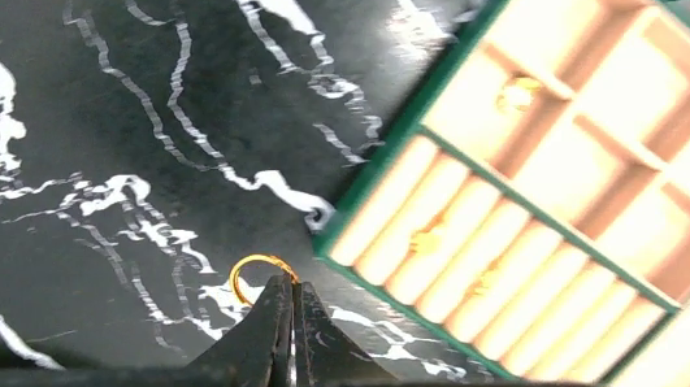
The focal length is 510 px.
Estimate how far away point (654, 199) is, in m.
0.222
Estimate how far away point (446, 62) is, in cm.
20.1
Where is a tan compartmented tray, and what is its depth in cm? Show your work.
Position in the image: (582, 98)
Endpoints: (457, 338), (689, 31)
Size in pixels = √((689 - 457)² + (338 - 31)²) = 385 px
Actual size ≈ 14.9 cm
Depth = focal length · actual size / size in pixels = 510 · 14.9 / 385 = 19.7 cm
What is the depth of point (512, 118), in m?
0.212
